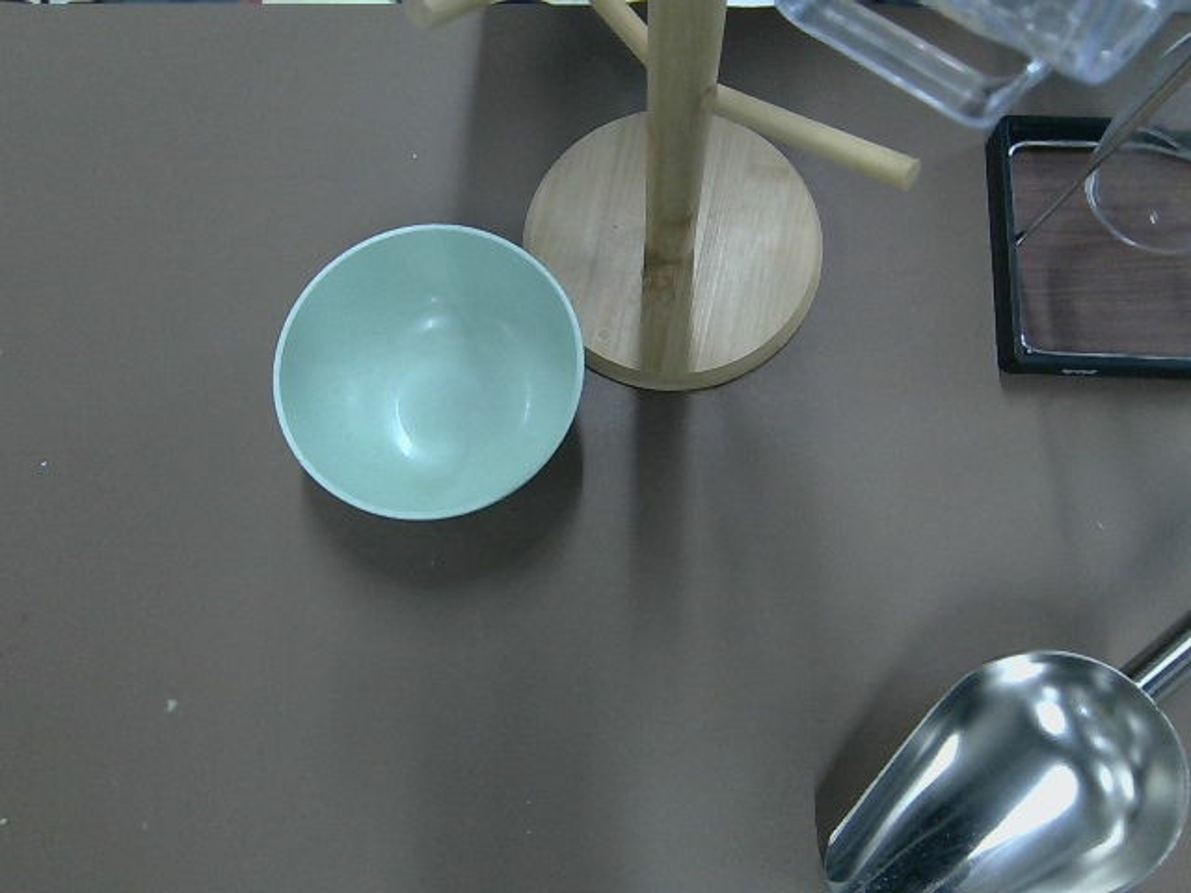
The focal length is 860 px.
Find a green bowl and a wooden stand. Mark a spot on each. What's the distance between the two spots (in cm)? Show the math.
Green bowl: at (430, 369), depth ≈ 42.5 cm
Wooden stand: at (678, 242), depth ≈ 40.7 cm
Difference across the image ≈ 13.4 cm
Depth difference = 42.5 - 40.7 = 1.8 cm
Straight-line distance = √(difference across the image² + depth difference²) = √(13.4² + 1.8²) = 13.5 cm
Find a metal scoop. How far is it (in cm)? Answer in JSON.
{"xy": [1015, 780], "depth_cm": 36.0}
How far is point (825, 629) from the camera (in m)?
0.398
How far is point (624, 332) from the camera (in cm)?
42.7
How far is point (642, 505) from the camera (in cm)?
41.4
